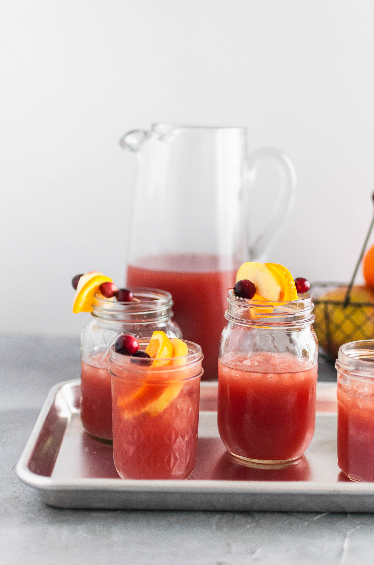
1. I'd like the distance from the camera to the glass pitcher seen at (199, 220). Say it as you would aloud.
Eight hundred twenty-nine millimetres.
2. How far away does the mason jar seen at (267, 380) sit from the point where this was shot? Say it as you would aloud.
Six hundred fifty-three millimetres.
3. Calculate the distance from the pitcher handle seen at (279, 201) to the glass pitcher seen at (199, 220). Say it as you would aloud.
One hundred six millimetres.
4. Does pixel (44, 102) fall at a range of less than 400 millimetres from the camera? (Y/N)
N.
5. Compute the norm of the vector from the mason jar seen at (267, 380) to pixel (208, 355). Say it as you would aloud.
One hundred seventy-six millimetres.
